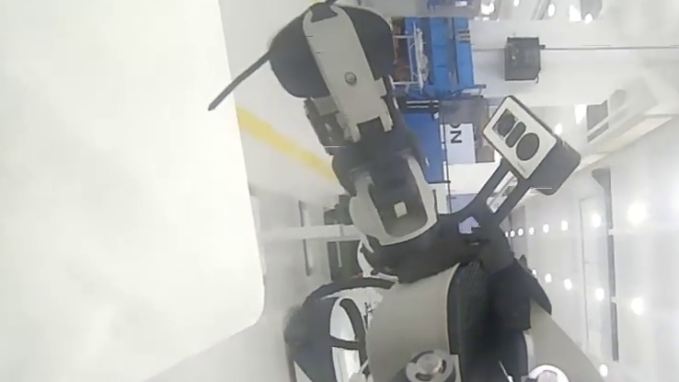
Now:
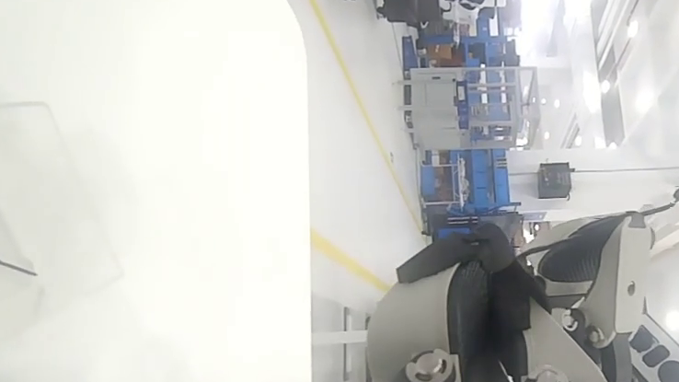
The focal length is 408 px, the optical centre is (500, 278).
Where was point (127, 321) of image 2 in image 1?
[39, 227]
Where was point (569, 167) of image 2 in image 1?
[538, 44]
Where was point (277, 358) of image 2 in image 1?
[221, 258]
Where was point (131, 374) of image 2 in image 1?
[58, 279]
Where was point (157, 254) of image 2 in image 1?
[56, 153]
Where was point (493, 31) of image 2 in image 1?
out of view
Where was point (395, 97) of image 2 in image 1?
out of view
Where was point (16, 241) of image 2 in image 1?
out of view
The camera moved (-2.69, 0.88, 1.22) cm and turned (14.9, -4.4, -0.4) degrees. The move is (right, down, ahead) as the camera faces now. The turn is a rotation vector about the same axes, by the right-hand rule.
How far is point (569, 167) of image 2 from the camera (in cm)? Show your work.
Match in image 1: (538, 44)
Lens distortion: small
With the camera's turn undone = (538, 44) rotated by (-14.9, 4.4, 0.4) degrees = (566, 168)
Parallax in x = 566 − 569 = -3 px, too small to triangulate
Estimated depth ≈ 616.5 cm
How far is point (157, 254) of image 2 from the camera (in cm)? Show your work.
Match in image 1: (56, 153)
Lens distortion: small
With the camera's turn undone = (56, 153) rotated by (-14.9, 4.4, 0.4) degrees = (136, 265)
Parallax in x = 136 − 157 = -21 px
Pixels from centre = 136 − 500 = -364 px
Depth = (focal length × move right − pixels from centre × move ahead) / parallax = (408 × (-2.69) − (-364) × 1.22) / (-21) = (-1097.52 − (-444.08)) / (-21) = -653.44 / (-21) = 31.1 cm
